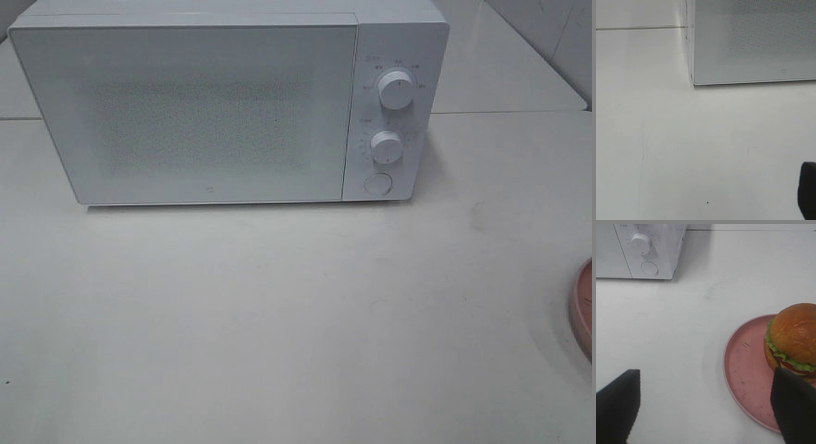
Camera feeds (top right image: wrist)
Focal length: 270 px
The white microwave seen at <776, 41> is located 42.1 cm from the end effector's fingertips.
